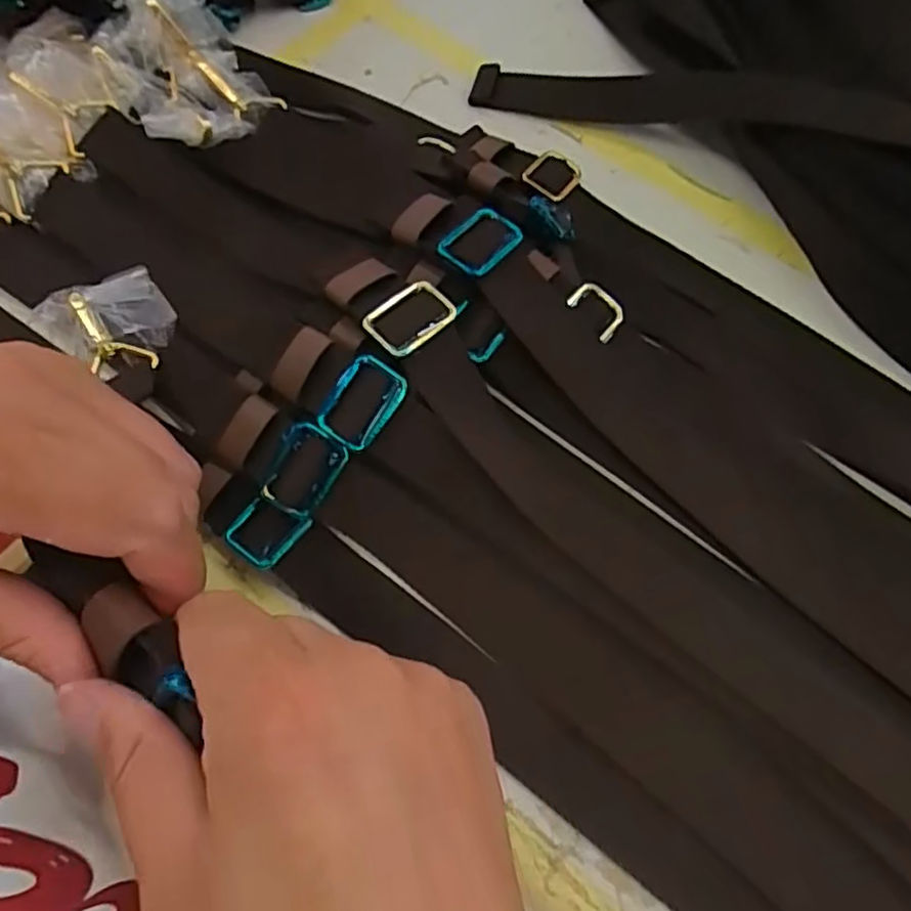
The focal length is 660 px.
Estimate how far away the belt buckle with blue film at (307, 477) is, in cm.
33.1
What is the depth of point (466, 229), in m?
0.35
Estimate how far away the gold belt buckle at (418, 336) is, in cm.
33.6
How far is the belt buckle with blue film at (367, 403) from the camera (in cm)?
32.5
